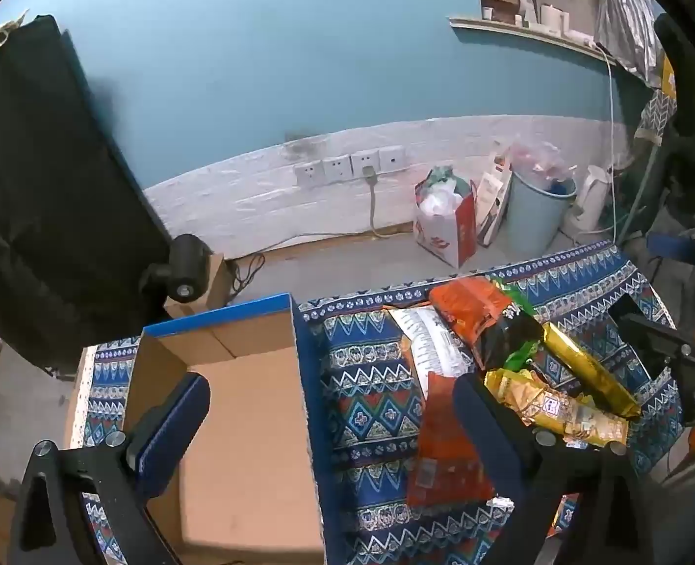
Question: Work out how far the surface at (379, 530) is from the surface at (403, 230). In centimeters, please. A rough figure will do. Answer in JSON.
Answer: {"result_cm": 97}

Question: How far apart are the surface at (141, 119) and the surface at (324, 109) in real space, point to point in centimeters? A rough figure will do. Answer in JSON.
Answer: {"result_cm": 54}

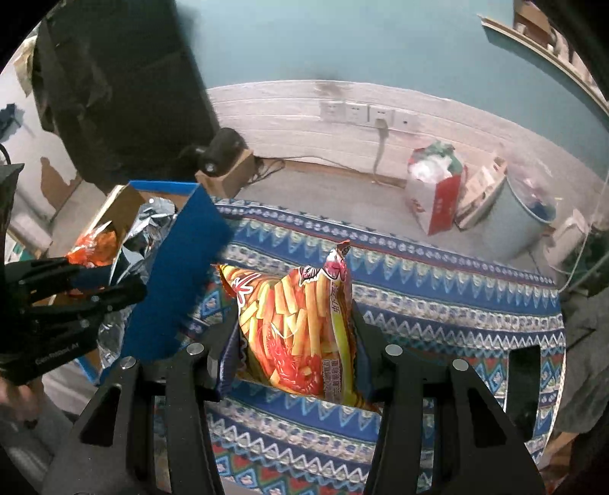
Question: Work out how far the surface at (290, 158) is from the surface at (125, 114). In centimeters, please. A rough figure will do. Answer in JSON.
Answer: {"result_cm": 72}

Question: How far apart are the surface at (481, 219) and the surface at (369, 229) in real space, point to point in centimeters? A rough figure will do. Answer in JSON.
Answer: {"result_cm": 69}

